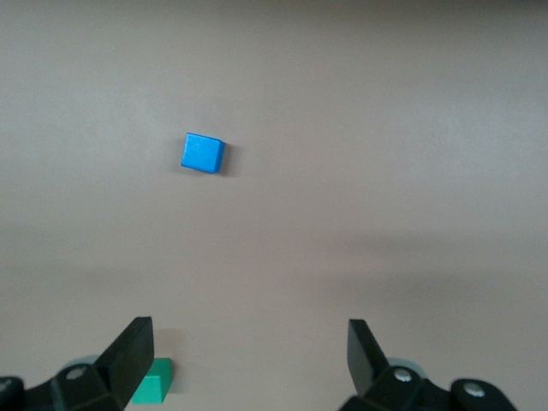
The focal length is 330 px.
Input: Relative to the gripper, where exactly is the blue block: left/right, above/below, ahead/behind? Roughly is fine. Tell me briefly.
Output: Move 90 mm to the left, 99 mm up and 324 mm forward.
